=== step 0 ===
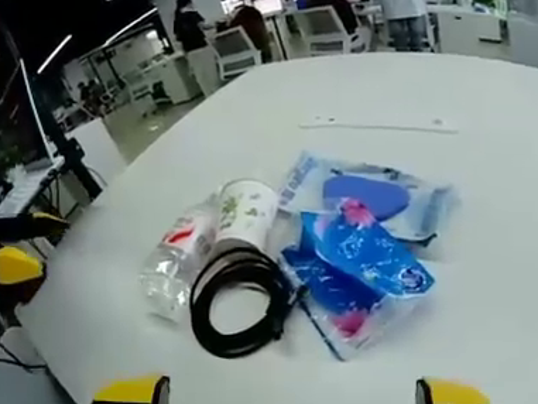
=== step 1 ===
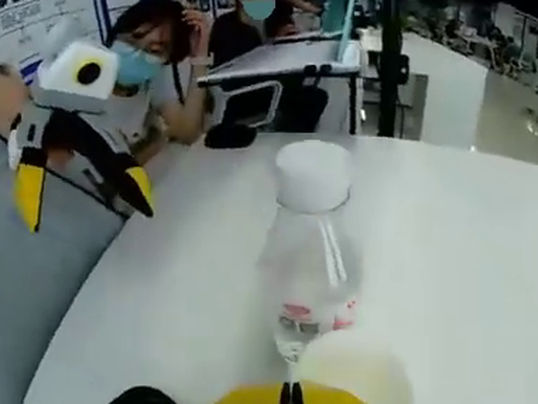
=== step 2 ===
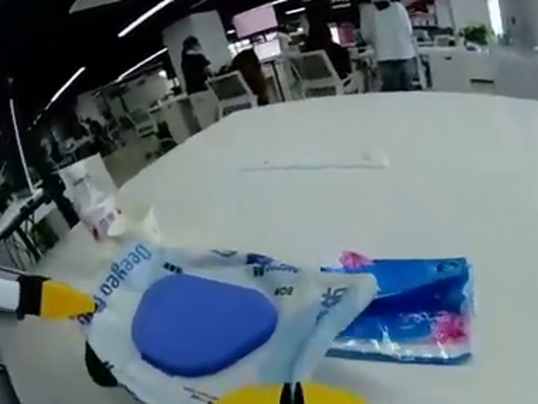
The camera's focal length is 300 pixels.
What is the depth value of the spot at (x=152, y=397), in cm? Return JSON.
{"estimate_cm": 12.7}
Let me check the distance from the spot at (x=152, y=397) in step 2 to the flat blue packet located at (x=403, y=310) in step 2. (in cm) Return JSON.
{"estimate_cm": 19.6}
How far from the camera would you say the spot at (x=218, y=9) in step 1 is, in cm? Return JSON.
{"estimate_cm": 296.9}
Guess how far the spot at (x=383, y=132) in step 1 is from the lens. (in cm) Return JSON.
{"estimate_cm": 60.0}
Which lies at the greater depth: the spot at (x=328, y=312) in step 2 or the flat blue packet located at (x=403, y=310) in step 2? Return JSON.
{"estimate": "flat blue packet located at (x=403, y=310) in step 2"}
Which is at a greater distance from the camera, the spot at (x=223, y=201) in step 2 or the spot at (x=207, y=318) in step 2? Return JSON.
{"estimate": "spot at (x=223, y=201) in step 2"}
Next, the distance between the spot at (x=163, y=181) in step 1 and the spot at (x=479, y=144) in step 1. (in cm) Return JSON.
{"estimate_cm": 263.8}
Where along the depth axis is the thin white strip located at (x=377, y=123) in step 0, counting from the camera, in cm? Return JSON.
{"estimate_cm": 49.6}
